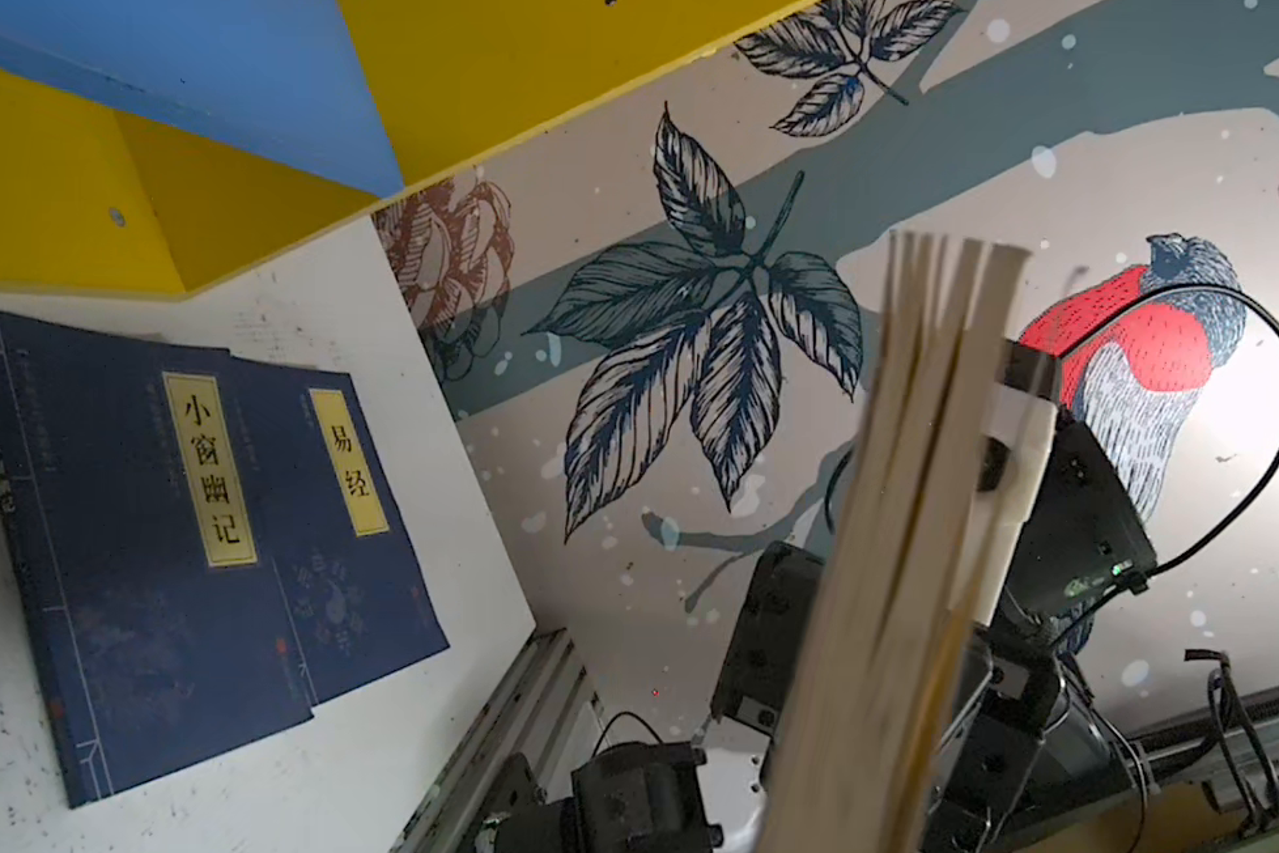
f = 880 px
### Thinking about the navy book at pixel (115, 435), would the wallpaper need to go farther away from the camera or closer to the camera to end up in the same spot?
Closer

### which way should the wallpaper move sideways to be horizontally centered in the image? one word please.
Left

### When the navy book is moved to the wallpaper, does it go right or left in the photo?
Right

### To get the wallpaper onto the navy book, is the required image direction down or up?
Down

